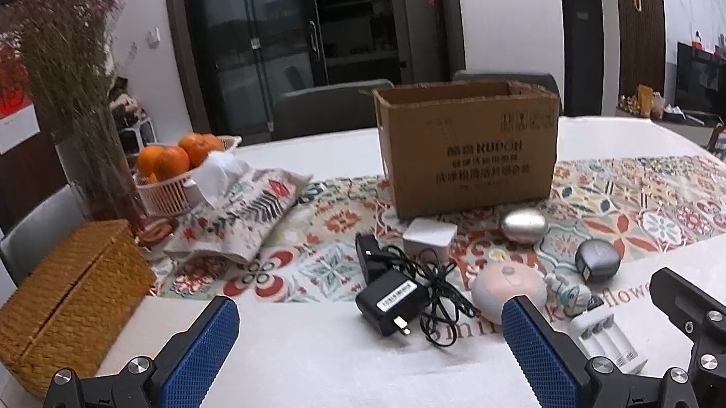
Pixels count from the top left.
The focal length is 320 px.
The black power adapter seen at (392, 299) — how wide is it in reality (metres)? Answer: 0.051
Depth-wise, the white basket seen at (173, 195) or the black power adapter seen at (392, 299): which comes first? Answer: black power adapter
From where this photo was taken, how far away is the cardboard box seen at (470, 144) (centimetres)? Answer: 35.8
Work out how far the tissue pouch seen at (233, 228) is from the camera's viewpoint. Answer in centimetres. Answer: 35.0
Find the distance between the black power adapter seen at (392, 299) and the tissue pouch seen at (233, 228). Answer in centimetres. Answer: 20.7
